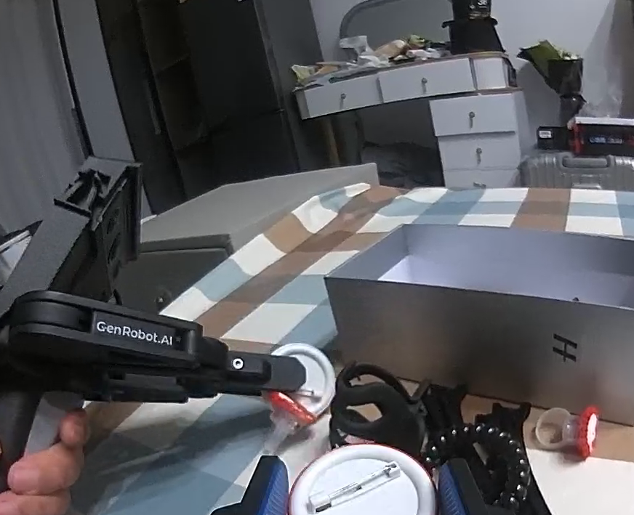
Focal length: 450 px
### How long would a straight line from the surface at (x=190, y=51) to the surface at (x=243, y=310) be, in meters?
2.210 m

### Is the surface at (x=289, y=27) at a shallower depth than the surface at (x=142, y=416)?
No

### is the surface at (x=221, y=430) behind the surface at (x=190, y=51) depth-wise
No

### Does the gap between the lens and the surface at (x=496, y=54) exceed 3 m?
No

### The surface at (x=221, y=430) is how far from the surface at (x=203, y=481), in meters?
0.042 m

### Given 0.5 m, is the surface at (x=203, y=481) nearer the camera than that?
Yes

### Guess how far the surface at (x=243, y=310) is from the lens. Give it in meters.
0.421 m

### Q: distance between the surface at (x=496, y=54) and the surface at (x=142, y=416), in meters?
1.775 m

